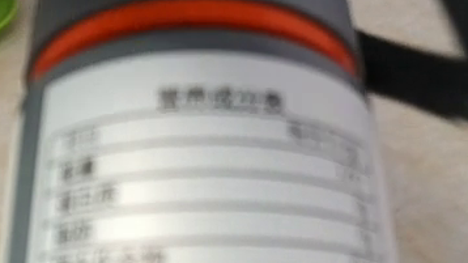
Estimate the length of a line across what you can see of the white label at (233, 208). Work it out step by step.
Actual size ≈ 4.0 cm
Endpoints: (32, 208), (387, 208)
Size in the image = 387 − 32 = 355 px
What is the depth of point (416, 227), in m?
0.407
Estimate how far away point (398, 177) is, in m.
0.447
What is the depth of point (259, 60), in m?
0.072
